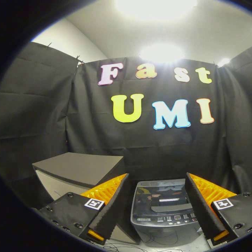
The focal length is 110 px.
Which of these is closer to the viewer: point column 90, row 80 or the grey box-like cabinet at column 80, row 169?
The grey box-like cabinet at column 80, row 169.

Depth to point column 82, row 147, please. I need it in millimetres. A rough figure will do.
1062 millimeters.

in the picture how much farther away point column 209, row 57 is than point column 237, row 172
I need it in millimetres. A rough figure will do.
1243 millimeters.

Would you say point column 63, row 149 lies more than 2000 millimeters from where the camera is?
Nope.

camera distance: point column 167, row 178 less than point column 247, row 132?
Nope.

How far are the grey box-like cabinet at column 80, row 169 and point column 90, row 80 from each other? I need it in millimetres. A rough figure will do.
1083 millimeters.

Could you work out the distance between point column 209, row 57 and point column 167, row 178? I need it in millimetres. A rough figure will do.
3198 millimeters.

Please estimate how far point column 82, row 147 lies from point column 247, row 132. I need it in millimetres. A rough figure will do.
1539 millimeters.

